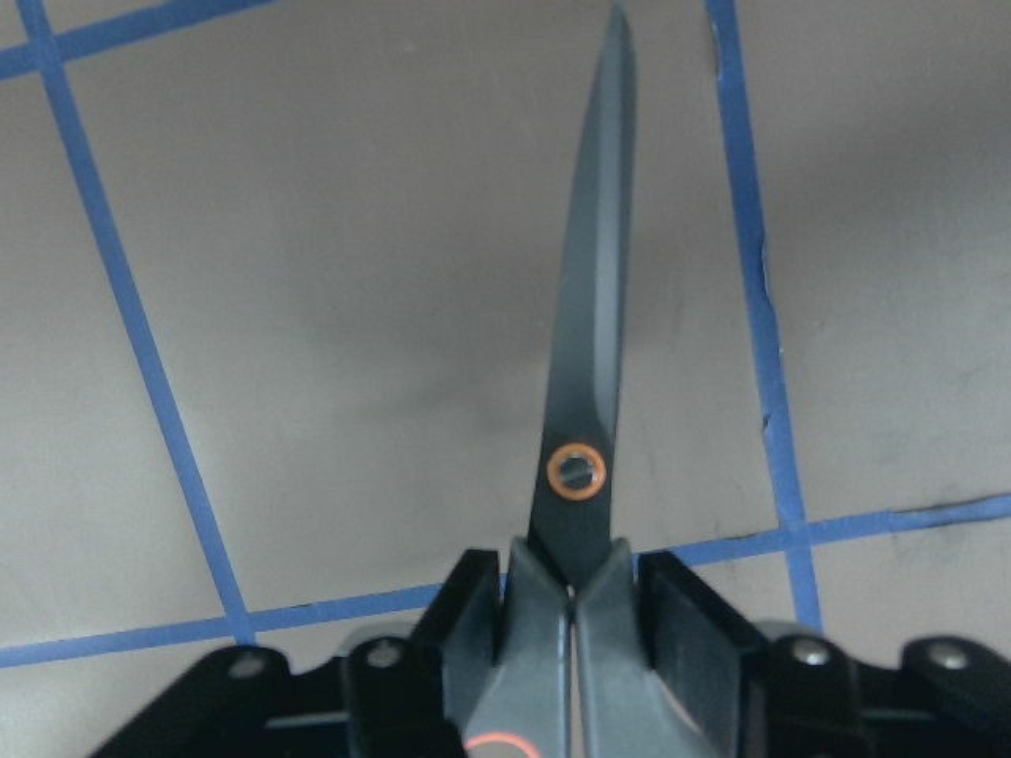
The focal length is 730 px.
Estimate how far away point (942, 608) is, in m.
0.295
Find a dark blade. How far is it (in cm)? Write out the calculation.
Location: (571, 514)
Opposite edges: (560, 294), (623, 298)
Span in pixels = √((623 − 560)² + (298 − 294)²) = 63 px
Actual span ≈ 1.2 cm
Depth = focal length × actual span ÷ span in pixels = 730 × 1.2 ÷ 63 = 13.9 cm
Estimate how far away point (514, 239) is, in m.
0.277
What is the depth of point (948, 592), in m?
0.294
